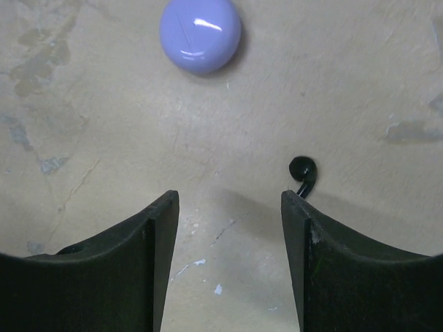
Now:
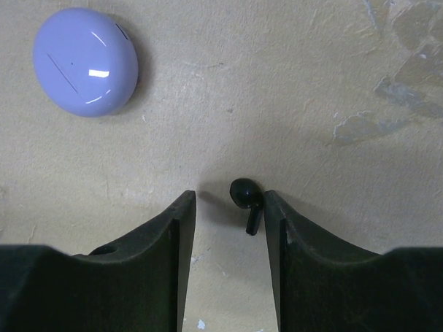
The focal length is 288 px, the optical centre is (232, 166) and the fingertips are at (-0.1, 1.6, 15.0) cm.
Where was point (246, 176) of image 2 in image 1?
[301, 153]
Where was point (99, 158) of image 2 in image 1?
[178, 111]
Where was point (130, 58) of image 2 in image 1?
[237, 32]
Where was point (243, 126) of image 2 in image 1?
[310, 109]
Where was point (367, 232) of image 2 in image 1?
[399, 228]
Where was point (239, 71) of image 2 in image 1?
[317, 64]
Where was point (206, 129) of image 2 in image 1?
[278, 105]
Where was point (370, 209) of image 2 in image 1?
[405, 206]
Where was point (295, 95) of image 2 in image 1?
[360, 92]
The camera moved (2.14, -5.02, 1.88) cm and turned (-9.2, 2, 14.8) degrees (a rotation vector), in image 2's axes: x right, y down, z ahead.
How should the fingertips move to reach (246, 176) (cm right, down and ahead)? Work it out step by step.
In image 1: (301, 153)
Lens distortion: small
Corrected for the turn = (301, 153) rotated by (9.2, -2, -14.8) degrees = (280, 90)
Shift in y = 90 - 176 = -86 px
Pixels from centre = 90 - 166 = -76 px
Depth = (focal length * move down - pixels from centre * move ahead) / shift = (288 * (-5.02) - (-76) * 1.88) / (-86) = (-1445.76 - (-142.88)) / (-86) = -1302.88 / (-86) = 15.1 cm
Right of the camera = (x - centre x) * depth / focal length = (246 - 232) * 15.1 / 288 = 0.7 cm
Down from the camera = (y - centre y) * depth / focal length = (176 - 166) * 15.1 / 288 = 0.5 cm
From the fingertips = (right, down, depth) - fingertips = (0.7, 0.5, 15.1) - (-0.1, 1.6, 15.0) = (0.8, -1.1, 0.1) cm
Would closing now pinch that exact spot? maybe
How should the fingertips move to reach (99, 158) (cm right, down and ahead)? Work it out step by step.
In image 1: (178, 111)
Lens distortion: small
Corrected for the turn = (178, 111) rotated by (9.2, -2, -14.8) degrees = (146, 79)
Shift in y = 79 - 158 = -79 px
Pixels from centre = 79 - 166 = -87 px
Depth = (focal length * move down - pixels from centre * move ahead) / shift = (288 * (-5.02) - (-87) * 1.88) / (-79) = (-1445.76 - (-163.56)) / (-79) = -1282.2 / (-79) = 16.2 cm
Right of the camera = (x - centre x) * depth / focal length = (99 - 232) * 16.2 / 288 = -7.5 cm
Down from the camera = (y - centre y) * depth / focal length = (158 - 166) * 16.2 / 288 = -0.4 cm
From the fingertips = (right, down, depth) - fingertips = (-7.5, -0.4, 16.2) - (-0.1, 1.6, 15.0) = (-7.4, -2.0, 1.2) cm
Would closing now pinch that exact spot? no
